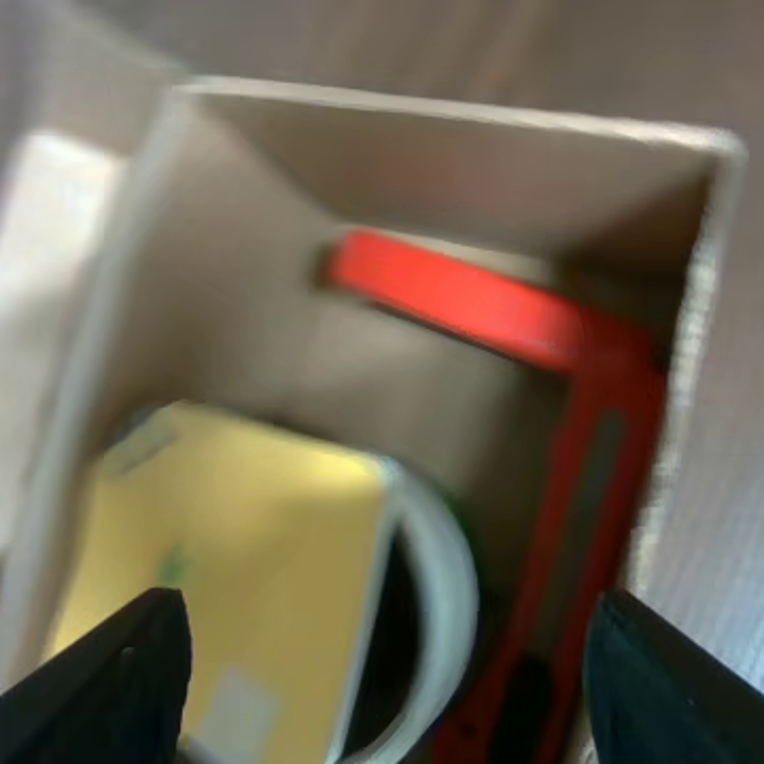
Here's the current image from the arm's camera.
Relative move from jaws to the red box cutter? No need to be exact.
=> 4 cm right, 11 cm down, 7 cm forward
